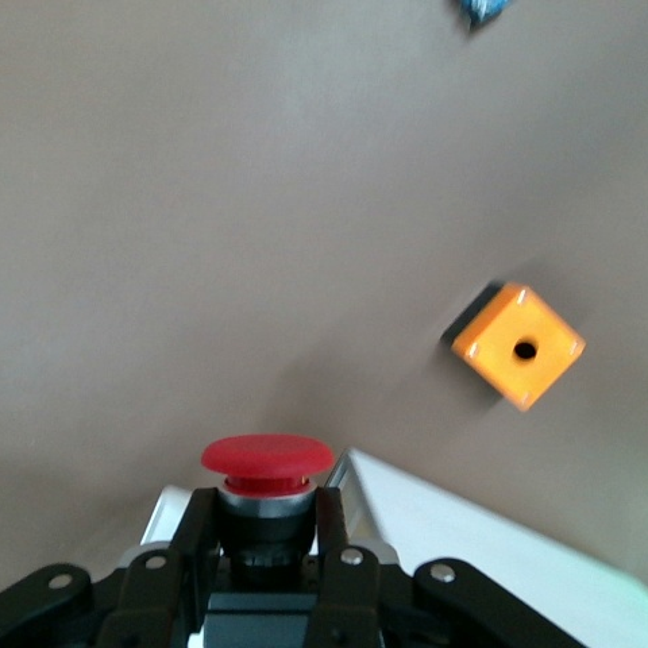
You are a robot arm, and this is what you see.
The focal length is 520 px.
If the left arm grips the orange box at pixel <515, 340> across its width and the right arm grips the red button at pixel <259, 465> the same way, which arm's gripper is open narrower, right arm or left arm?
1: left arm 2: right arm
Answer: 2
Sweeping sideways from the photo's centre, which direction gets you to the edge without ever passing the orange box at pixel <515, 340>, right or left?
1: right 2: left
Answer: 2
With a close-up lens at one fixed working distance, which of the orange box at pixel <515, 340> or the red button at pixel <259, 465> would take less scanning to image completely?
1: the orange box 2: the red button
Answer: 2
